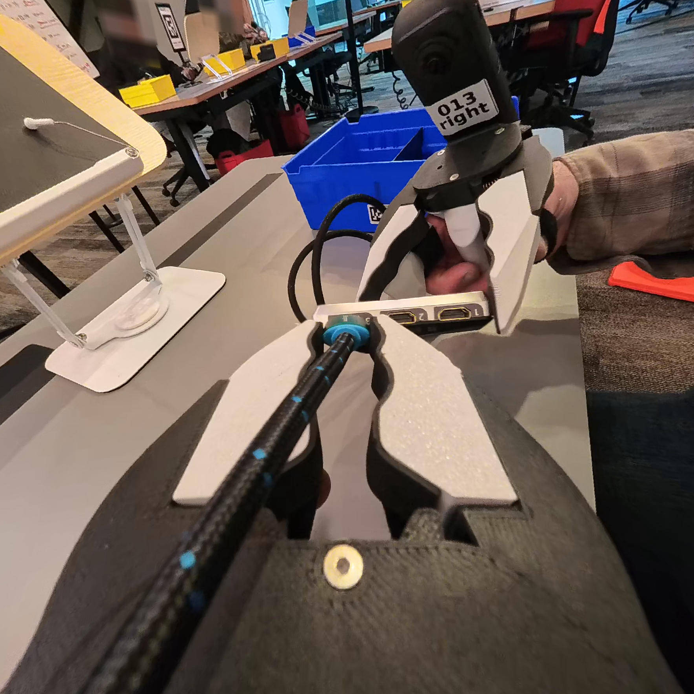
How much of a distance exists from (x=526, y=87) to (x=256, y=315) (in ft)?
8.508

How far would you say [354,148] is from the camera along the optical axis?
58.9cm

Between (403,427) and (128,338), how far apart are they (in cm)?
45.9

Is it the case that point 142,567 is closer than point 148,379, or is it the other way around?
point 142,567

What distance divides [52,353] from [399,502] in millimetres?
550

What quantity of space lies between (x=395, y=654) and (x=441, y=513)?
2.5 centimetres

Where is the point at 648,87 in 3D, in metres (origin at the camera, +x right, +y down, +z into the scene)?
(2.402, -2.063, 2.540)

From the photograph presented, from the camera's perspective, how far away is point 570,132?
2.235 meters

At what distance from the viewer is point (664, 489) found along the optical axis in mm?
226

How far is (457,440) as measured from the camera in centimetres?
7.4

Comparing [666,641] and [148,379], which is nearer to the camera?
[666,641]

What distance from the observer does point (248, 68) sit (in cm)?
236.8

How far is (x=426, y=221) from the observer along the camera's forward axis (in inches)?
8.65

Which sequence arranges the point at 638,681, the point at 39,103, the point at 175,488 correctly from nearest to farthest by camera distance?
the point at 638,681 → the point at 175,488 → the point at 39,103

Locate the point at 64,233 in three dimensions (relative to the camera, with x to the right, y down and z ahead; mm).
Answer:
(-2639, -1056, 2944)

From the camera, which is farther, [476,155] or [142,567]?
[476,155]

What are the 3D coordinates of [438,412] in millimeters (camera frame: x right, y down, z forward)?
(24, 17, 82)

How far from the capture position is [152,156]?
39.5cm

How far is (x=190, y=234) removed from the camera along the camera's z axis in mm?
619

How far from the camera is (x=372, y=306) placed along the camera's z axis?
164 mm

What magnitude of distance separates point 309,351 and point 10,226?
0.343 m

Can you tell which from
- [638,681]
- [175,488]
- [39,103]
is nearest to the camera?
[638,681]

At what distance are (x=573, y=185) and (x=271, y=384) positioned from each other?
0.890 ft
